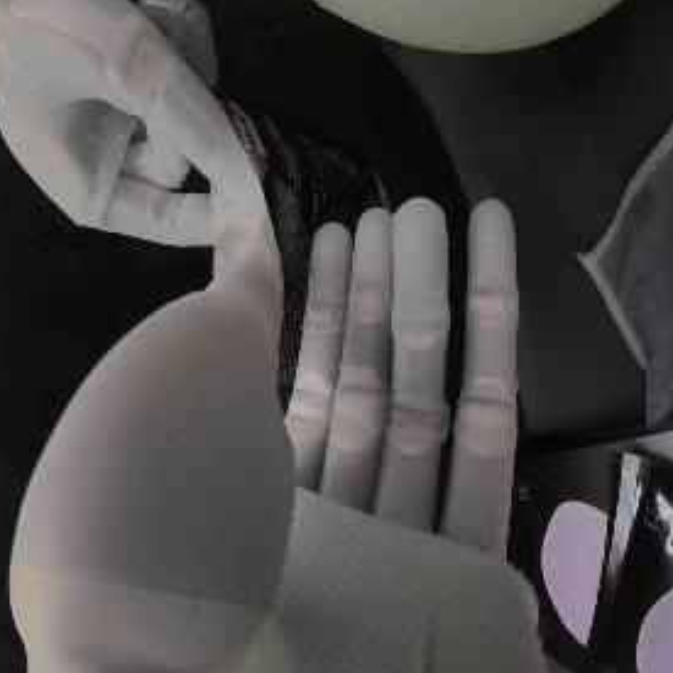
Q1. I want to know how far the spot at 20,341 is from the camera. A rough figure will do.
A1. 52 centimetres

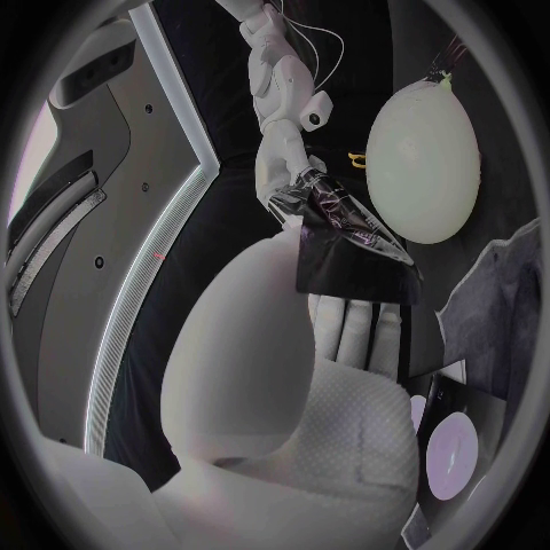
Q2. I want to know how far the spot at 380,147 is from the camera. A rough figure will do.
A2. 13 centimetres

